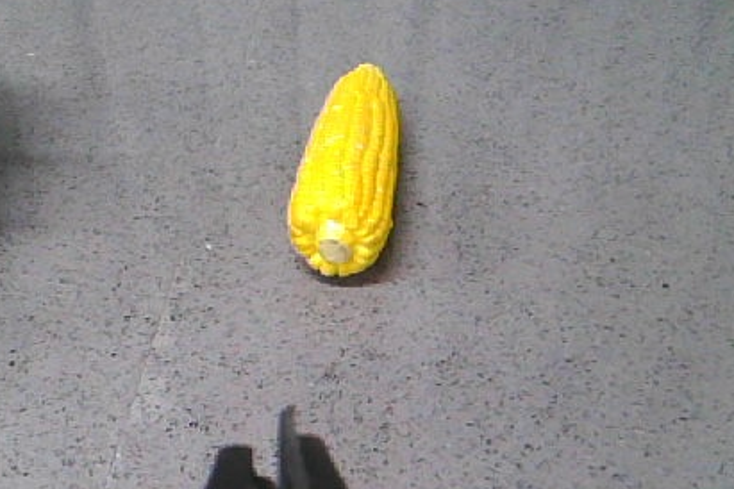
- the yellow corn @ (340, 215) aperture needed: 4.8 cm
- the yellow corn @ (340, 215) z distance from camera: 40.8 cm
